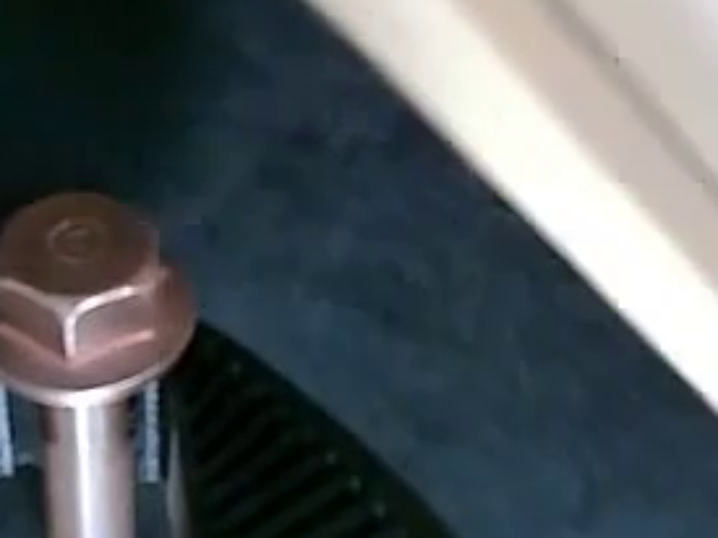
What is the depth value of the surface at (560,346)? 145 millimetres
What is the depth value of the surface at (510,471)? 155 millimetres
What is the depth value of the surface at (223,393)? 115 millimetres
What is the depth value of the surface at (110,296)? 108 millimetres
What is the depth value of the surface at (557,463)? 155 millimetres
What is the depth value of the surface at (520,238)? 136 millimetres
